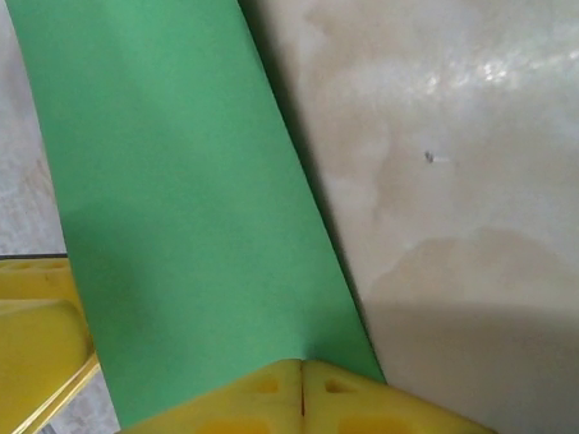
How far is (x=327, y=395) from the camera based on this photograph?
0.077 meters

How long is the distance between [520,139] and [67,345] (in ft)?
0.355

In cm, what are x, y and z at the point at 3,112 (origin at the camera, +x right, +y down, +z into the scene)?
(-13.3, -4.9, 23.2)

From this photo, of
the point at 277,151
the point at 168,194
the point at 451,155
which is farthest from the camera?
the point at 168,194

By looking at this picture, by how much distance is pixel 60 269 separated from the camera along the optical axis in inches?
5.91

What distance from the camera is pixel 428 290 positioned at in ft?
0.216

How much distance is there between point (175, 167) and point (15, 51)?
12.4cm

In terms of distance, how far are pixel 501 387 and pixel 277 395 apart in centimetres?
3.2

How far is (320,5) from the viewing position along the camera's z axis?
6.3 cm

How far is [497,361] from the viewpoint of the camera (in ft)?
0.201

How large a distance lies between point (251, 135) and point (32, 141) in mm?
163

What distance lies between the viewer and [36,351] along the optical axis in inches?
4.43

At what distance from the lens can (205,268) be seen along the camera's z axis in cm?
10.1

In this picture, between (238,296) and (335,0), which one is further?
(238,296)

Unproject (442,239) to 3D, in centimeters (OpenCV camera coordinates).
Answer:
(1.9, 0.3, 6.1)

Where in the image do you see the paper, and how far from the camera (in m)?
(170, 166), 0.097 m

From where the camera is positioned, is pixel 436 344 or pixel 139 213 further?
pixel 139 213

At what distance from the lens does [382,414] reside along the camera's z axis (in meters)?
0.072
